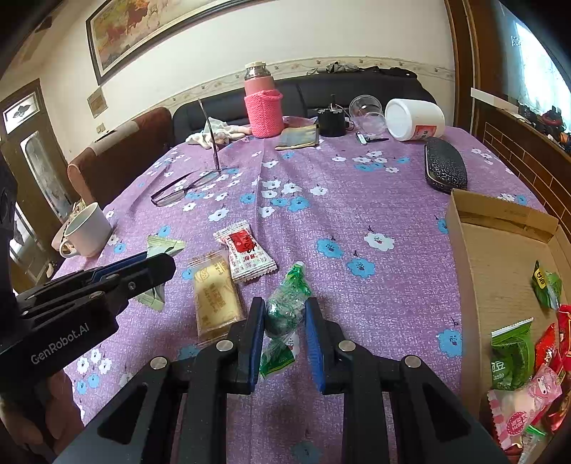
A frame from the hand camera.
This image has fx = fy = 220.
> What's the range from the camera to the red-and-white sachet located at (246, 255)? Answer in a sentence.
From the viewpoint of this photo, the red-and-white sachet located at (246, 255) is 189 mm away.
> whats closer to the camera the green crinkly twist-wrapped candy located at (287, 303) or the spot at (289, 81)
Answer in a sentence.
Weighing the green crinkly twist-wrapped candy located at (287, 303) against the spot at (289, 81) for camera distance, the nearer is the green crinkly twist-wrapped candy located at (287, 303).
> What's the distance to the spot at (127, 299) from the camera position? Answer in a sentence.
The depth of the spot at (127, 299) is 96 mm.
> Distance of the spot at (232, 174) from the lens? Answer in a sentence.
The picture puts the spot at (232, 174) at a depth of 351 mm.
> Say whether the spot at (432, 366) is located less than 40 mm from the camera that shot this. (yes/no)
no
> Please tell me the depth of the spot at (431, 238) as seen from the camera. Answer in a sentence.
Looking through the camera, the spot at (431, 238) is about 178 mm away.
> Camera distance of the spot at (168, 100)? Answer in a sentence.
Relative to the camera, the spot at (168, 100) sits at a depth of 1366 mm.
